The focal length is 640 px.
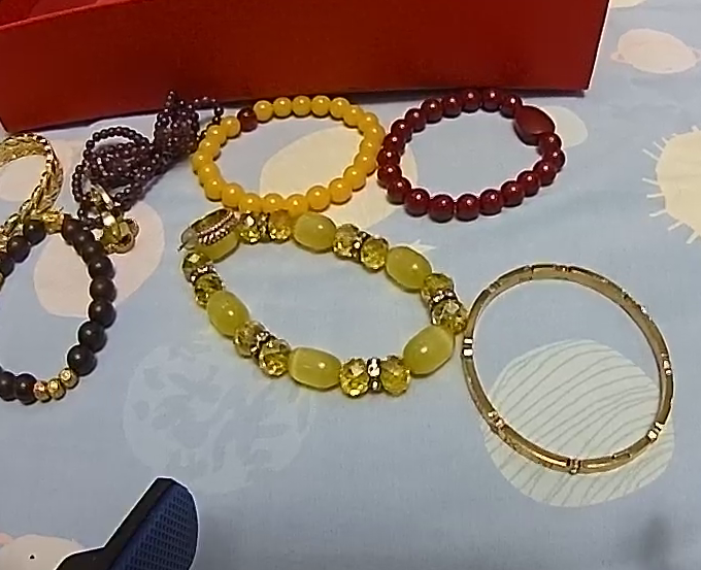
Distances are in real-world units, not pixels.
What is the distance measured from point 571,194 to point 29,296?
17.6 cm

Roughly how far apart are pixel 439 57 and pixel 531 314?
0.099 m

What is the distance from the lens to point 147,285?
0.185 meters

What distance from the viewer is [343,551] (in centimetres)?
13.4

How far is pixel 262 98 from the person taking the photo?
0.228 m

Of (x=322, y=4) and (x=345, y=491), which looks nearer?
(x=345, y=491)

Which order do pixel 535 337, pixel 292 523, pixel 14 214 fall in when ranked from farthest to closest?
pixel 14 214 > pixel 535 337 > pixel 292 523

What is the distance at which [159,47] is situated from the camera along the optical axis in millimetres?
208

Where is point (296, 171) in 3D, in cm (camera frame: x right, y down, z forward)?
(-1.8, -3.7, 21.0)

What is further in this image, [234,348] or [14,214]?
[14,214]

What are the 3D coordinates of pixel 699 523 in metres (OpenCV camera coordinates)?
(0.080, 0.056, 0.125)

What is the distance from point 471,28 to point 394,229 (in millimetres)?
75

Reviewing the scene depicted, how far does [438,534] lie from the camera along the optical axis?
13.4 centimetres

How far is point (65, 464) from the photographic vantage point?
0.496ft

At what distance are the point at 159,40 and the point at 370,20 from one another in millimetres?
74

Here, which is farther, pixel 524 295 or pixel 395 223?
pixel 395 223

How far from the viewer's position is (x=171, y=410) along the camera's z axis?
0.159 metres

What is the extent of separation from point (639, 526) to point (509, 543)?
3.1 centimetres

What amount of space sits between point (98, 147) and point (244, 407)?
0.128 meters

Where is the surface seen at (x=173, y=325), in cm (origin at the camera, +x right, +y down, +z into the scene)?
(-5.0, 1.1, 17.5)

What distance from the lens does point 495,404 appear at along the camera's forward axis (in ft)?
0.498

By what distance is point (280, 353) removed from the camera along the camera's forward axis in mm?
162

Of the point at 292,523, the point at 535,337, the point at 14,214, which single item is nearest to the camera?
the point at 292,523
